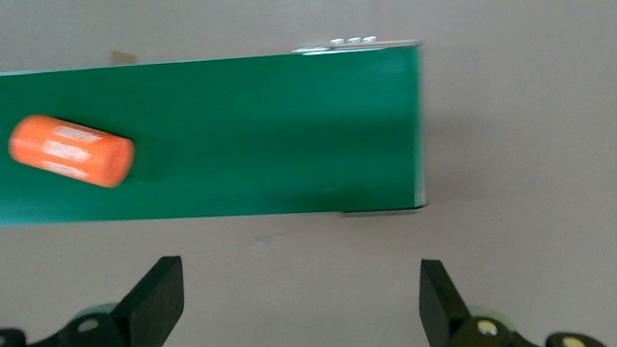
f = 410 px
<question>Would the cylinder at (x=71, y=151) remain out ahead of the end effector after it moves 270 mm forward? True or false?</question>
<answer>False.</answer>
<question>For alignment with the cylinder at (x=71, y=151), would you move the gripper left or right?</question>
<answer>Going by the photo, left.</answer>
